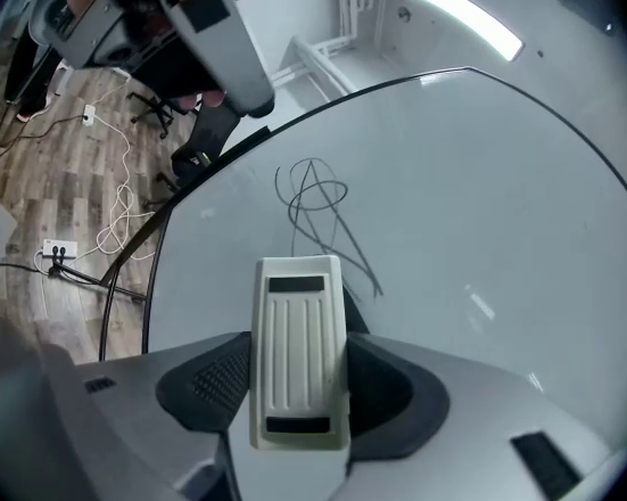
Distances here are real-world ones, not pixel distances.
**Question:** how far away is the spot at pixel [163, 185] from the spot at pixel [399, 187]
Round it.
**Answer:** 73 inches

**Question:** Point to the white ribbed plastic eraser, then give the depth in inches.
**Answer:** [297, 350], 3 inches

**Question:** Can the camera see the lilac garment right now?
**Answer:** No

**Question:** Give me the depth of the black looping scribble. Round it.
**Answer:** 7 inches

